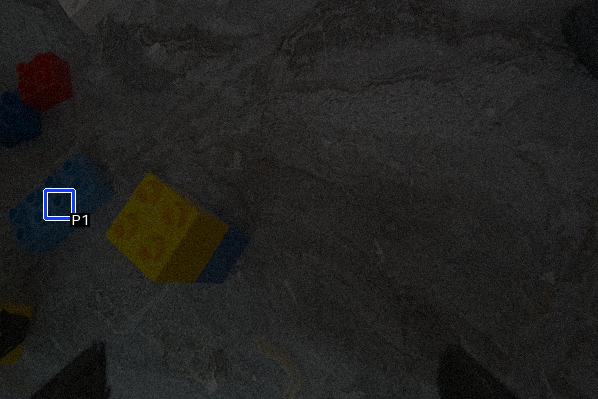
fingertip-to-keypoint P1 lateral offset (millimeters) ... left 147
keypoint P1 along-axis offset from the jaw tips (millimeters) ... 137
